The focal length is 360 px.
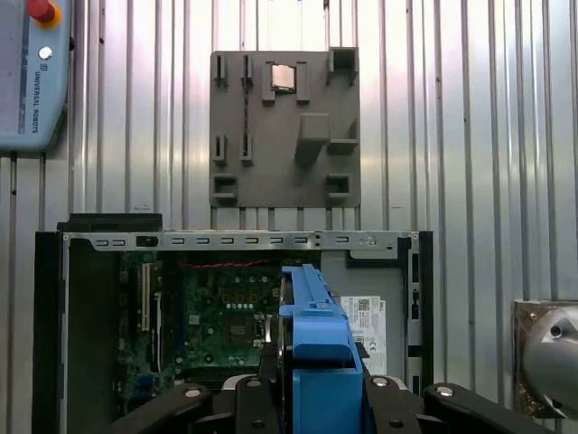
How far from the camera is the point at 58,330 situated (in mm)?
319

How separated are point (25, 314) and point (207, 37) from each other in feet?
1.51

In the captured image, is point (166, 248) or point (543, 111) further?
point (543, 111)

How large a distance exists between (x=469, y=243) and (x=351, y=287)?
10.16 inches

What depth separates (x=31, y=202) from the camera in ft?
1.62

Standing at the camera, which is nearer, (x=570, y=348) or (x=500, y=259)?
(x=570, y=348)

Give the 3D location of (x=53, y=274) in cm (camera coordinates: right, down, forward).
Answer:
(-20.9, 4.8, 31.9)

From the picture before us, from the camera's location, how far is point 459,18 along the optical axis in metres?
0.52

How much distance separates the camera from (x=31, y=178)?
19.50 inches

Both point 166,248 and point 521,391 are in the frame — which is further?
point 521,391

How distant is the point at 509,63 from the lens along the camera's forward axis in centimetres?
51.3

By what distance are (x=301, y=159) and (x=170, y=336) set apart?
0.28 m

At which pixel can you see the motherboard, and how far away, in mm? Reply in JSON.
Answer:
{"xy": [226, 306], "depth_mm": 474}

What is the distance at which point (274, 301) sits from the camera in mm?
474

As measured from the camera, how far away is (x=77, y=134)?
1.634ft

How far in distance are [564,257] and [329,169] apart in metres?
0.36

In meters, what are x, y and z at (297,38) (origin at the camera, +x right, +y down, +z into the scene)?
(0.015, -0.261, 0.509)

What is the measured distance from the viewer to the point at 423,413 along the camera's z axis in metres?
0.11
